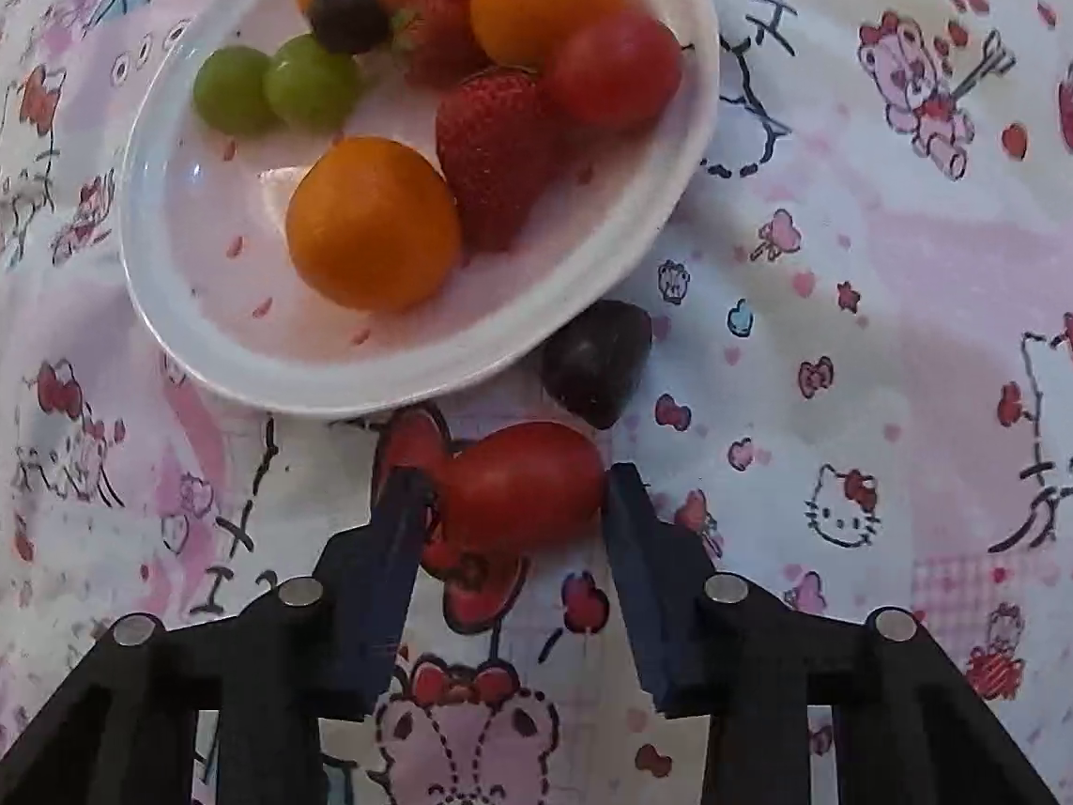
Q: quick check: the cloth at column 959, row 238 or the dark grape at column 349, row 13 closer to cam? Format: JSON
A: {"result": "cloth"}
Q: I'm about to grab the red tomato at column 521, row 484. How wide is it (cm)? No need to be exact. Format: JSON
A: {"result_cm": 3}
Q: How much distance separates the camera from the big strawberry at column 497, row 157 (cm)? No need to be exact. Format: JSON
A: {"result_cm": 14}
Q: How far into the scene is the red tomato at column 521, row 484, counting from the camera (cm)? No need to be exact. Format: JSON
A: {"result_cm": 11}
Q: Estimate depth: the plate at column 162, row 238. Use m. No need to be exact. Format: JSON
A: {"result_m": 0.17}
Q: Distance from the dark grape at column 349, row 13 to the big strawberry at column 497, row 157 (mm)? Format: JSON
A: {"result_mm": 68}
